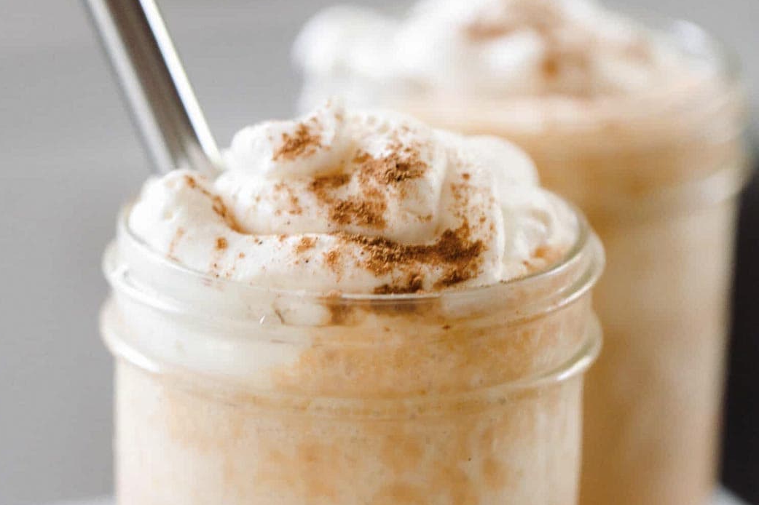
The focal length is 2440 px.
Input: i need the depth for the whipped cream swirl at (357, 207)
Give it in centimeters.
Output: approximately 37.3 cm
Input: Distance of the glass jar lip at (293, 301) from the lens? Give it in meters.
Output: approximately 0.362 m
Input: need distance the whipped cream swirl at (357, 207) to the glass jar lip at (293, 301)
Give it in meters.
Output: approximately 0.021 m
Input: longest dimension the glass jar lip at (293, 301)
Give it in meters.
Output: approximately 0.074 m
